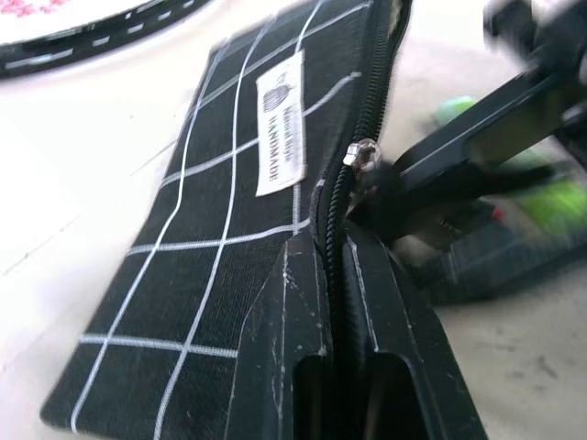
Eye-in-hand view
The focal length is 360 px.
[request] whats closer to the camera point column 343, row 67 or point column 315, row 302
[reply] point column 315, row 302
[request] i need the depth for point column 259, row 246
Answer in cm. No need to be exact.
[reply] 12
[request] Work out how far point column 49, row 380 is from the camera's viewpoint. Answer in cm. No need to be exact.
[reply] 14
